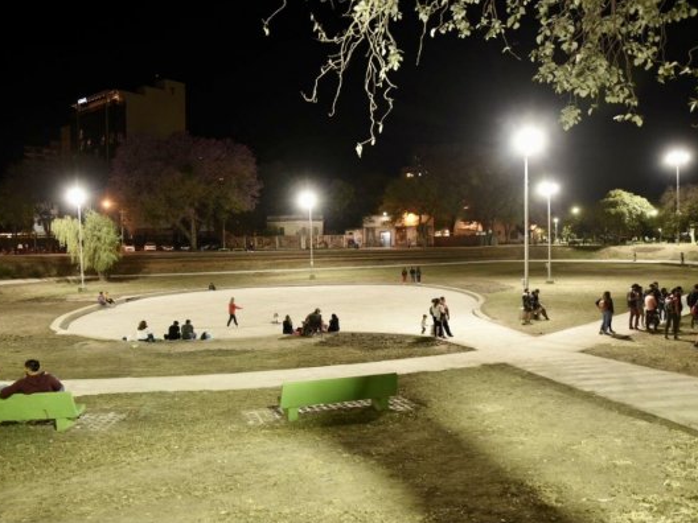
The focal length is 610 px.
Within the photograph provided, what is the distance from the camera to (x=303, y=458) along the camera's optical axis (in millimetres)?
8845

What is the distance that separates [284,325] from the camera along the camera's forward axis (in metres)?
22.6

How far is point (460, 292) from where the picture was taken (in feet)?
121

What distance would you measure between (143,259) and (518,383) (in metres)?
52.5

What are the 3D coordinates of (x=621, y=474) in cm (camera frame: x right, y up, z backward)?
(359, -281, -799)

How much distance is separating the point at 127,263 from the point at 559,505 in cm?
5615

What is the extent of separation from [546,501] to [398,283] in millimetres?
36089

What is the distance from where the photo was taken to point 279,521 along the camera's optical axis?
6.80 m

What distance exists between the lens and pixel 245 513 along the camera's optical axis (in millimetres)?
7012

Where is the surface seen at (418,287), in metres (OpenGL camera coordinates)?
(4.56, -1.70, -40.10)

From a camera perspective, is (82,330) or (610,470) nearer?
(610,470)

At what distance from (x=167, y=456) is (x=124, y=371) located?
7.53m

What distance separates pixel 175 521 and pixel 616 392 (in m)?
9.33

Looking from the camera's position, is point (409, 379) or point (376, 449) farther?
point (409, 379)

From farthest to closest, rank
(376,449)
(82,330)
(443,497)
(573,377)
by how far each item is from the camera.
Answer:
(82,330)
(573,377)
(376,449)
(443,497)

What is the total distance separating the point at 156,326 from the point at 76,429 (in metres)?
16.1

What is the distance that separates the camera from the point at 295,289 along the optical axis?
136ft

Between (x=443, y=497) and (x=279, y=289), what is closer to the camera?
(x=443, y=497)

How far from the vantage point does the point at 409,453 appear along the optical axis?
9059mm

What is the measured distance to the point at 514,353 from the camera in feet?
56.7

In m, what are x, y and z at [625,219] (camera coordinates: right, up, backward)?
(33.50, 5.03, -73.45)

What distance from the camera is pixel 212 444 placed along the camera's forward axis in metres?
9.56

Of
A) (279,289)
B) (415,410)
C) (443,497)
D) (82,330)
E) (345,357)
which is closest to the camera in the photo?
(443,497)
